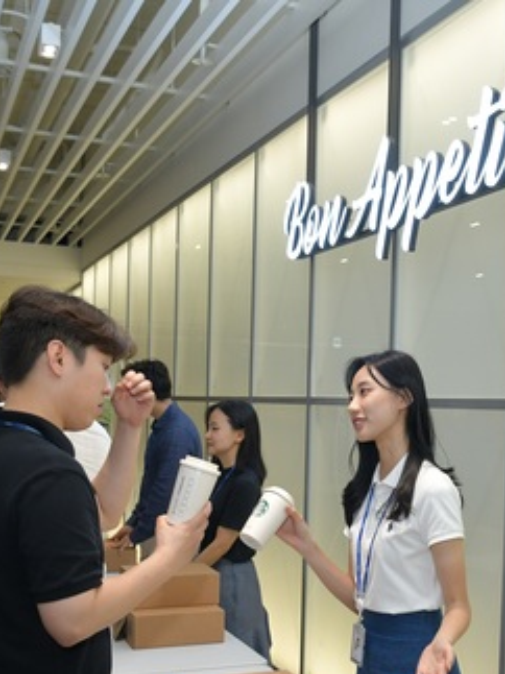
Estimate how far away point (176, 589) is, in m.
3.260
